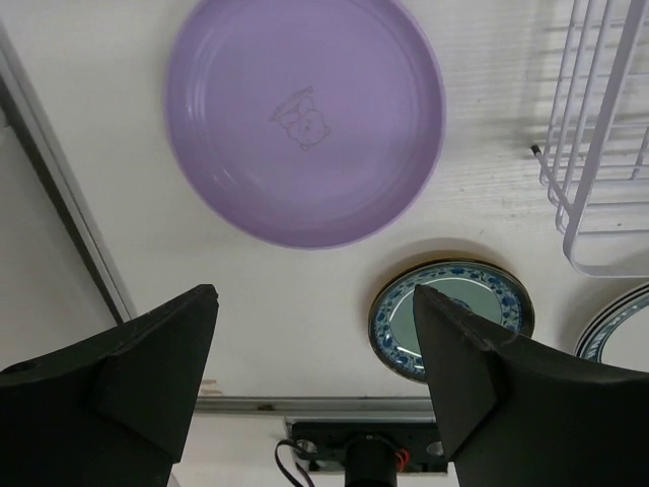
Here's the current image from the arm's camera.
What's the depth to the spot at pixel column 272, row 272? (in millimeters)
381 mm
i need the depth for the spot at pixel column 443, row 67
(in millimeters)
274 mm
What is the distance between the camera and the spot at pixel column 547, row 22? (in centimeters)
25.4 cm
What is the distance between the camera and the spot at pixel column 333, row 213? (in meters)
0.341 m
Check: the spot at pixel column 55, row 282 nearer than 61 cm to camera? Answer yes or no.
yes
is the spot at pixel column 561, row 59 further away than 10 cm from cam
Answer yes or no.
yes
